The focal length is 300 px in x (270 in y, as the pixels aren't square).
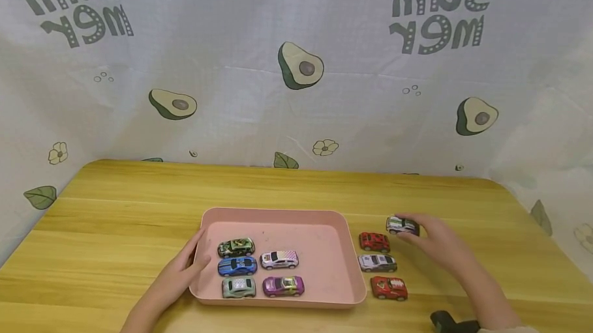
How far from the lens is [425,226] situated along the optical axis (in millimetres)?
520

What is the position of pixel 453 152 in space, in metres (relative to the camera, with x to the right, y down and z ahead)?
(0.338, -0.037, 0.721)

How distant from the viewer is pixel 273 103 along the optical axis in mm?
603

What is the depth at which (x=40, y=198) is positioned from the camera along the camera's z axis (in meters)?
0.55

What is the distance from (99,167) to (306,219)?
50.5 centimetres

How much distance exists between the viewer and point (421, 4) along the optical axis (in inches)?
19.76

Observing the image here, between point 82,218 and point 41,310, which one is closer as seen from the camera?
point 41,310

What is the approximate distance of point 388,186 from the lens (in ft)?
2.39

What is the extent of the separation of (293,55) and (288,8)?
0.09m

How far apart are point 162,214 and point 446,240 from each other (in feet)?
1.64

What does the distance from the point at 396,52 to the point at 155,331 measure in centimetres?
63.0

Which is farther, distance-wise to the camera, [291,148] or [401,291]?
[291,148]

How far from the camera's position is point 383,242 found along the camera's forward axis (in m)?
0.59

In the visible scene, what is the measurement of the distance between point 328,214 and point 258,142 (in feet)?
0.74

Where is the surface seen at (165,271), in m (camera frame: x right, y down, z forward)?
(-0.204, 0.181, 0.465)

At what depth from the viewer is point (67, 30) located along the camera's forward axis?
0.44 m

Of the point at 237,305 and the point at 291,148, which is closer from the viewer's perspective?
the point at 237,305

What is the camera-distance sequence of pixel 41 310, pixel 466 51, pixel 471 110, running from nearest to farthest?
1. pixel 41 310
2. pixel 466 51
3. pixel 471 110

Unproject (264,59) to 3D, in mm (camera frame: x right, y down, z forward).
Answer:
(-60, -221, 546)

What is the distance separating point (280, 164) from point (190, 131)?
9.13 inches

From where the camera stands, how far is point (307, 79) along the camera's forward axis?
572 mm

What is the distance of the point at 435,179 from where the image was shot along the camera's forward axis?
0.76 m

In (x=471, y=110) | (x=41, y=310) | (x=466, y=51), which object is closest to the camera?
(x=41, y=310)
